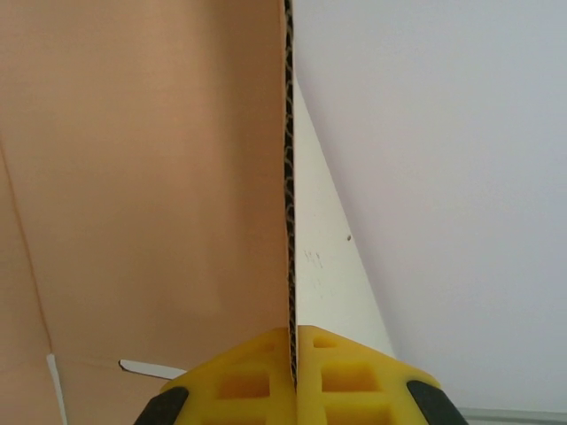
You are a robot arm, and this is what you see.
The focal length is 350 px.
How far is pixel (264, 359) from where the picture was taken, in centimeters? 7.4 centimeters
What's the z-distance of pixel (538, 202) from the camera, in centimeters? 40.4 centimeters
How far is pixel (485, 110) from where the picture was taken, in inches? 15.7 inches
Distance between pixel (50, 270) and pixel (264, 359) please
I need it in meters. 0.094 meters
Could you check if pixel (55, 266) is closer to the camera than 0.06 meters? No
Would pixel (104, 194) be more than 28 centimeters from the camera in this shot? No
